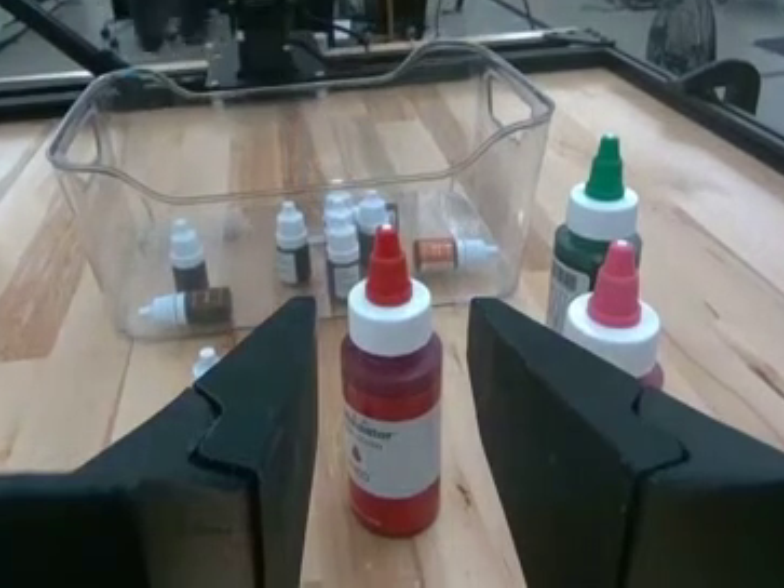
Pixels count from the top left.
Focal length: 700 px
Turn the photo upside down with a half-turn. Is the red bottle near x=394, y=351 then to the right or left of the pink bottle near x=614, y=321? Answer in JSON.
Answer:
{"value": "right"}
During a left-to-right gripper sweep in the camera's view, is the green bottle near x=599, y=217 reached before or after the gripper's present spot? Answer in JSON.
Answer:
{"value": "after"}
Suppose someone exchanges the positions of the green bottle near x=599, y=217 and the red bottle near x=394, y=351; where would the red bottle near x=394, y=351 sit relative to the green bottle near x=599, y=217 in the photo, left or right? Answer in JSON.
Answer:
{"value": "right"}
